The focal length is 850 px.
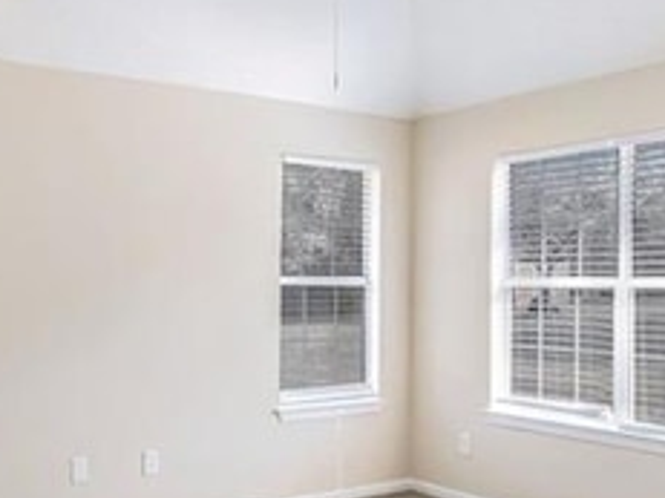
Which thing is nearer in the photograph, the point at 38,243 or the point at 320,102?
the point at 38,243

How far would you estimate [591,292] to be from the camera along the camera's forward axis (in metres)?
4.91

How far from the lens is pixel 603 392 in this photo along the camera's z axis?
4845 mm

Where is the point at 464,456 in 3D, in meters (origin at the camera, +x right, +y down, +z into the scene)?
(0.81, 1.31, 5.41)

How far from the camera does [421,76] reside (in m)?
5.37

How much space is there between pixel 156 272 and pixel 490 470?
2.35 m

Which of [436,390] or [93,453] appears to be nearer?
[93,453]

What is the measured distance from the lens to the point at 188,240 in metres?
4.82

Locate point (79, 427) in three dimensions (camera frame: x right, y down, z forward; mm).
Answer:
(-1349, 949, 4354)

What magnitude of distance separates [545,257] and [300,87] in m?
1.75

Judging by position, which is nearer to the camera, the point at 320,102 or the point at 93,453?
the point at 93,453

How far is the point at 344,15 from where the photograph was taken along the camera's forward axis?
4.68 meters

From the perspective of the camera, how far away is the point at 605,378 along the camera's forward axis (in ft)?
15.8

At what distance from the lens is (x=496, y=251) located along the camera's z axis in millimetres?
5363

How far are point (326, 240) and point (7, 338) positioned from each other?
218cm

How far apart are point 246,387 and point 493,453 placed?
155 cm

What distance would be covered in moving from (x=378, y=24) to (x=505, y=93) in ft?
2.98

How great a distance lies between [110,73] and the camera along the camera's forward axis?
4.50m

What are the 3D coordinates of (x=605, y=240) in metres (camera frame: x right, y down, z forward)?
(1.45, -0.03, 4.85)

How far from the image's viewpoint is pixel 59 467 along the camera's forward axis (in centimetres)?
428

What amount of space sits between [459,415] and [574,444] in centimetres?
84
